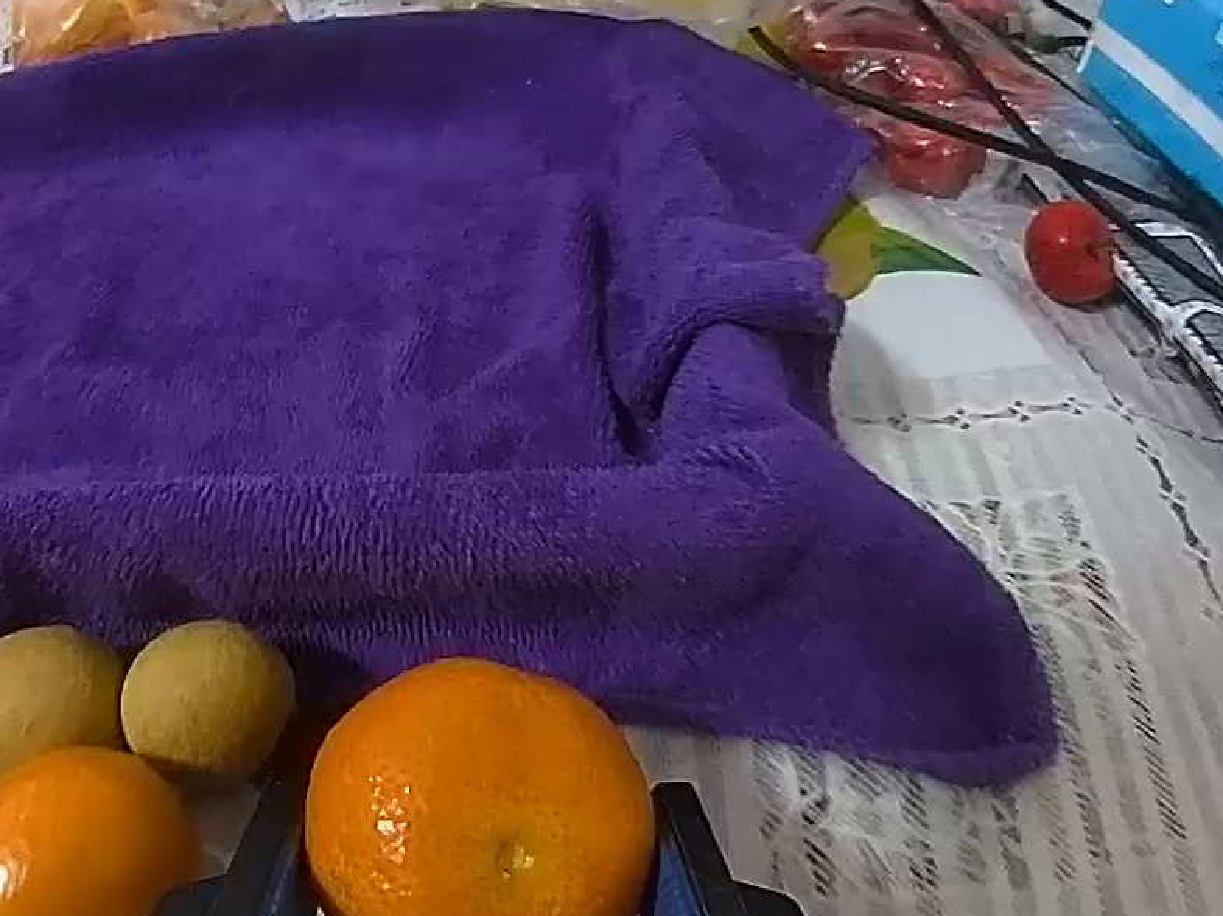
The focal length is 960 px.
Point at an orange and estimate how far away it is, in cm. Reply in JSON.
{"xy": [481, 828], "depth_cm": 9.5}
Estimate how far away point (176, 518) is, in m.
0.126
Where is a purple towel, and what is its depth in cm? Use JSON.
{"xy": [386, 344], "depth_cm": 19.6}
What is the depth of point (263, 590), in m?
0.131
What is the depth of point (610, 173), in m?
0.225
